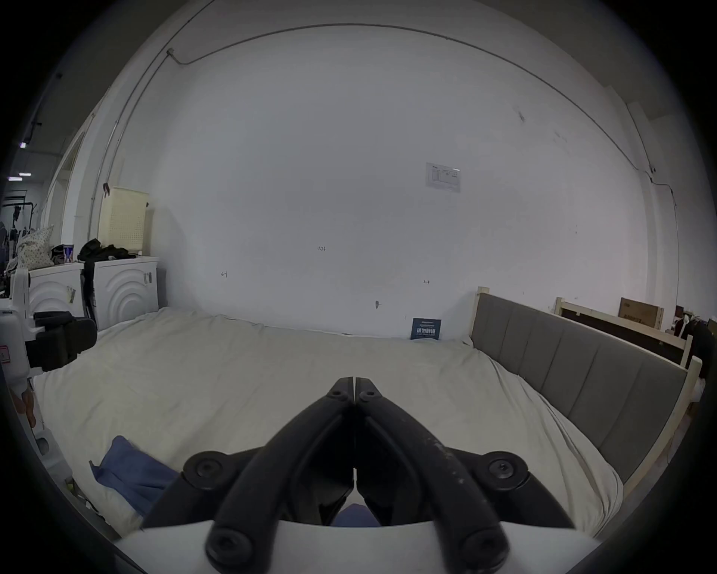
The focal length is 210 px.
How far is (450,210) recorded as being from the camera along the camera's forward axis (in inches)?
44.30

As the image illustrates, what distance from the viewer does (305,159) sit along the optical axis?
109.7 cm

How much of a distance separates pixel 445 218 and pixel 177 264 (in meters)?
1.859

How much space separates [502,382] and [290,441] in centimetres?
84.5

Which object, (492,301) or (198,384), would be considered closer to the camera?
(198,384)

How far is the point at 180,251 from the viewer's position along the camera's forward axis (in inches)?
46.35

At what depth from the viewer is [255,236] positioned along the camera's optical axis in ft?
3.809

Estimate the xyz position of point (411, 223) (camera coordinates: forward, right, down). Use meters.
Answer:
(1.141, 0.299, -0.362)

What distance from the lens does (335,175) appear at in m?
1.110

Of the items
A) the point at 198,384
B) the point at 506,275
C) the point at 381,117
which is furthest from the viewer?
the point at 506,275

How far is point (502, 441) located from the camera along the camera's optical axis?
36.4cm

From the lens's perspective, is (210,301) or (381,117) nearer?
(381,117)

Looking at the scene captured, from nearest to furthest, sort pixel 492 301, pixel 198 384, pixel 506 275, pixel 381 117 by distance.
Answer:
pixel 198 384
pixel 492 301
pixel 381 117
pixel 506 275

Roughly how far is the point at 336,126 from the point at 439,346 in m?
1.425

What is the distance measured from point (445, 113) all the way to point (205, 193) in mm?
1733

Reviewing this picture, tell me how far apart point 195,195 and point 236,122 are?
610 millimetres

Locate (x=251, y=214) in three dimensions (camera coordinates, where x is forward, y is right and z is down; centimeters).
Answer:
(114.4, -65.7, -44.7)

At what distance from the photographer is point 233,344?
0.810 meters

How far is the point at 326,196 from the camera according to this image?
3.699 feet

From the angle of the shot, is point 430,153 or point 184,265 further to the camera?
point 184,265

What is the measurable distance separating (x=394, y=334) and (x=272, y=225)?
973 millimetres

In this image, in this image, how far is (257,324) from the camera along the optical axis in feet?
3.622

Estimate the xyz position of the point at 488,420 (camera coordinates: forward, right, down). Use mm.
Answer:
(452, 371, 380)
